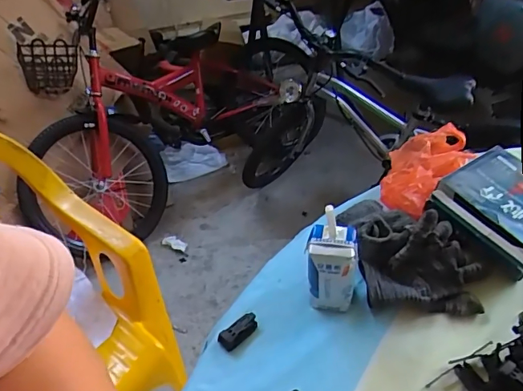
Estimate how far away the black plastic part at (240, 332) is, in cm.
53.2
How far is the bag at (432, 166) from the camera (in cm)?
67.6
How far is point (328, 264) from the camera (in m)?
0.500
